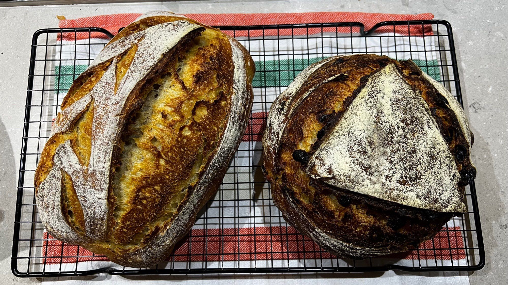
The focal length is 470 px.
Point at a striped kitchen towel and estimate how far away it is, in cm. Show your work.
Position in the image: (243, 183)
Edge pixels: (45, 234), (438, 79)
Size in the image = sqrt((438 - 45)^2 + (234 - 79)^2) = 422 px
True size: about 41.8 cm
Depth = focal length * true size / size in the image = 470 * 41.8 / 422 = 46.6 cm
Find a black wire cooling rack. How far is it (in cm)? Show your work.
Position in the image: (242, 187)
Edge pixels: (18, 176), (474, 183)
Size in the image = sqrt((474 - 18)^2 + (183 - 176)^2) = 456 px
True size: about 44.6 cm
Depth = focal length * true size / size in the image = 470 * 44.6 / 456 = 46.0 cm
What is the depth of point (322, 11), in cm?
50.1
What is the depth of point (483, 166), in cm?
47.4
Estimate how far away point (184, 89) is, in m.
0.37
